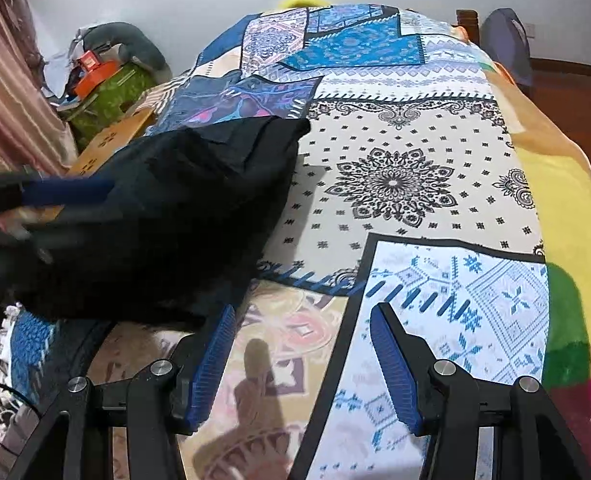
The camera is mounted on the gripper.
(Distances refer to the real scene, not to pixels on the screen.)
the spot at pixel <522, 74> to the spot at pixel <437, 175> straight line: 135.2 cm.
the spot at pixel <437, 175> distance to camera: 22.8 cm.
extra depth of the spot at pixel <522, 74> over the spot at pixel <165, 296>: 76.9 cm.
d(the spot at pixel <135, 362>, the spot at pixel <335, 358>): 10.7 cm.
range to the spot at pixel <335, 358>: 13.2 cm.
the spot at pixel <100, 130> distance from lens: 141.9 cm.
